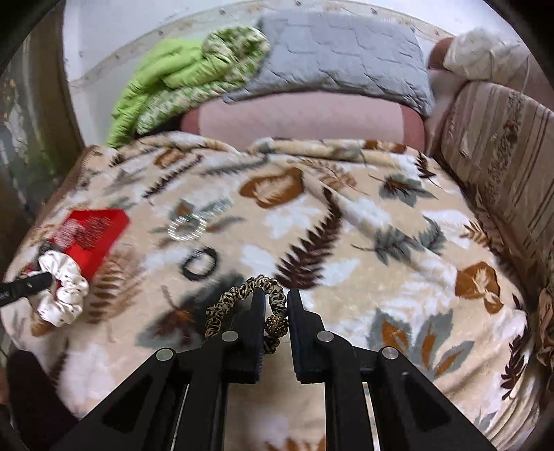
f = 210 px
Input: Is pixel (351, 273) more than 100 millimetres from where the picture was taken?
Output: yes
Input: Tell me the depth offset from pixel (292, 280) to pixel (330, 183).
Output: 136 millimetres behind.
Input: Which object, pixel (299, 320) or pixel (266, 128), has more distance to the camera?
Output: Pixel (266, 128) is deeper.
